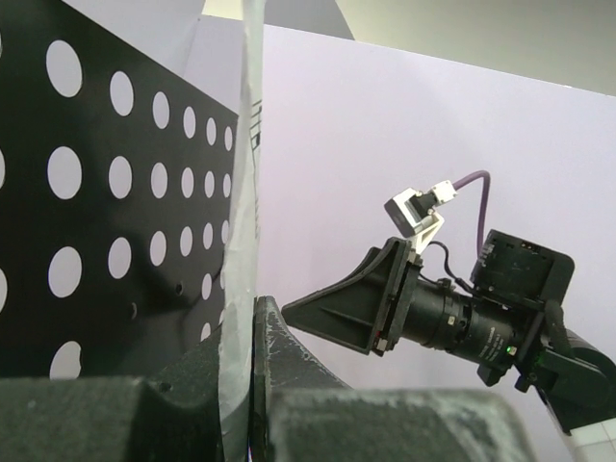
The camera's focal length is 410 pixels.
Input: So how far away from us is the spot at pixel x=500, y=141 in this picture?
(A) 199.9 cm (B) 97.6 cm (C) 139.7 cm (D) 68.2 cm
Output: D
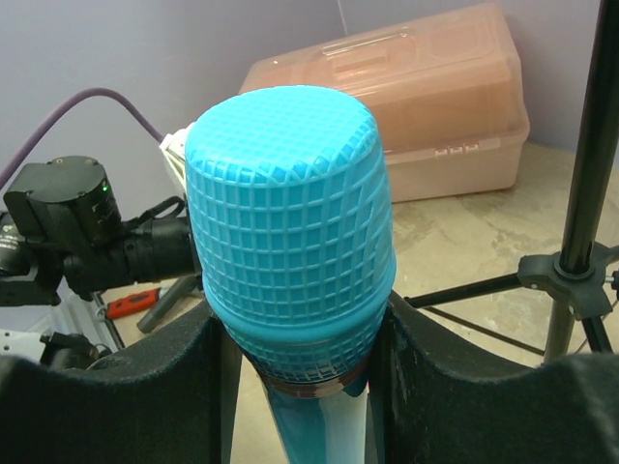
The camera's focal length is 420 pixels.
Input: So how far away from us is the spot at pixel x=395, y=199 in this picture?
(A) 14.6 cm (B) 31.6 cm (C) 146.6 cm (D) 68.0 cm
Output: D
